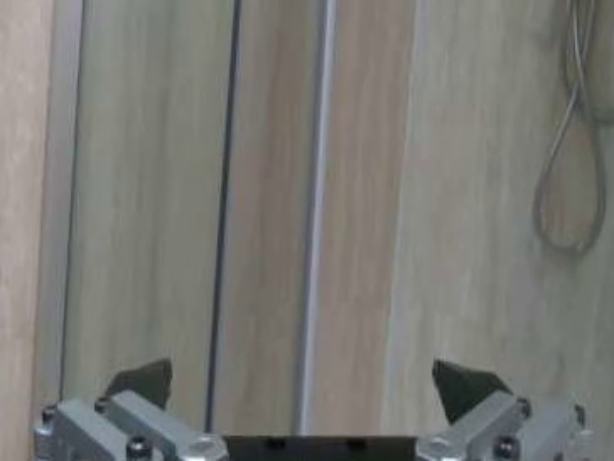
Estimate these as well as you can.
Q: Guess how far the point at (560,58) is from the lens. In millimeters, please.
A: 1097
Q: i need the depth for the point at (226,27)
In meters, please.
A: 0.504
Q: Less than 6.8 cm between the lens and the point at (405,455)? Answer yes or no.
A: no
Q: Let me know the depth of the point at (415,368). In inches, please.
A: 51.7
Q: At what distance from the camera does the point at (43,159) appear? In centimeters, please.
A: 76.0
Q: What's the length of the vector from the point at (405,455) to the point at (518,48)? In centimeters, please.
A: 113.8
